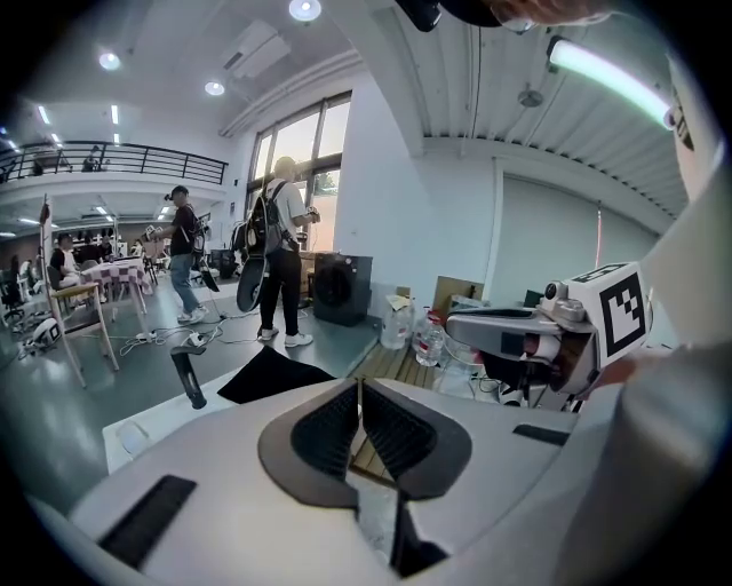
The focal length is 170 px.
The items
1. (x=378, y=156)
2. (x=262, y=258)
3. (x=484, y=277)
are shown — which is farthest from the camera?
(x=378, y=156)

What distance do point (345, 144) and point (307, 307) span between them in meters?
2.904

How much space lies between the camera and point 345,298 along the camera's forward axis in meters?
2.029

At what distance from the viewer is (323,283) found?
2116mm

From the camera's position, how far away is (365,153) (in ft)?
7.808

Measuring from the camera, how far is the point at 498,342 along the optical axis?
12.6cm

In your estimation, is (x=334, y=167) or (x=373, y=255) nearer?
(x=373, y=255)

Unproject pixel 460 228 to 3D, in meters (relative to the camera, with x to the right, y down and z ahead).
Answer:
(1.275, -0.854, 2.038)

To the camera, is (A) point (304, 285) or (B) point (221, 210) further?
(B) point (221, 210)

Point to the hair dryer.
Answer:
(189,374)

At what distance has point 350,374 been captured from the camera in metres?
1.376

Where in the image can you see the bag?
[271, 374]

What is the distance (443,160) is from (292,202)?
213.0cm

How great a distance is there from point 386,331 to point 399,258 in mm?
1115

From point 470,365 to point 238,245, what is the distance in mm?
5212

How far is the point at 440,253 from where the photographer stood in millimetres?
2191

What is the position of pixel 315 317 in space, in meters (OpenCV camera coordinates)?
(-0.666, 0.339, 2.291)

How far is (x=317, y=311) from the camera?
2.233 m

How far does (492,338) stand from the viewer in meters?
0.129
